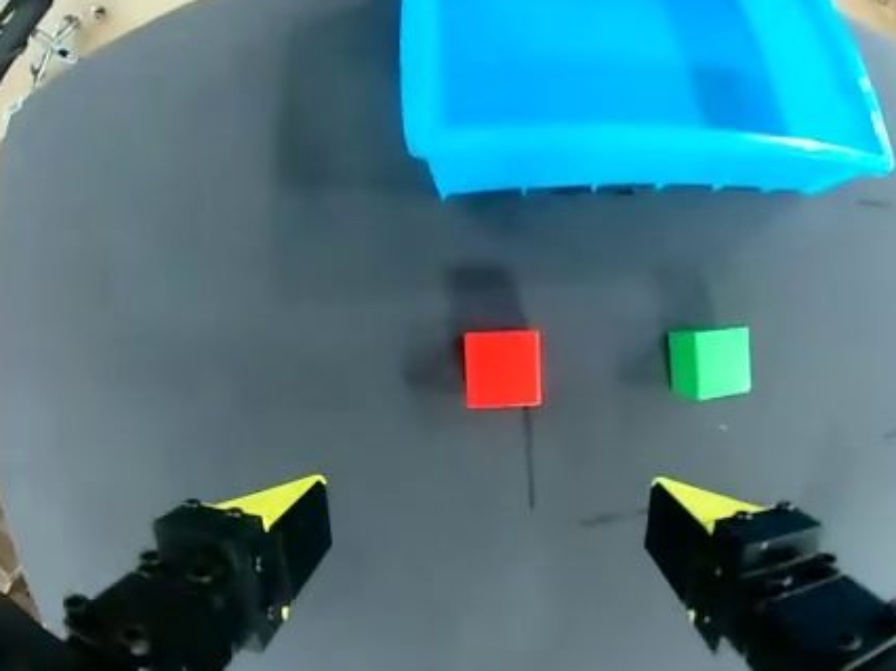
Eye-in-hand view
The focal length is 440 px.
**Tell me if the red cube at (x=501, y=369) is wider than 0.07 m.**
no

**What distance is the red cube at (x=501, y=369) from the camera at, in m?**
0.171

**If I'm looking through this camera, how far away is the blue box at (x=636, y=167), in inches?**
6.7

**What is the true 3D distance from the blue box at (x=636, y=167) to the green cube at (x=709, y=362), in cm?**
8.9

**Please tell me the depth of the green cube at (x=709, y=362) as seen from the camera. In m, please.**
0.172

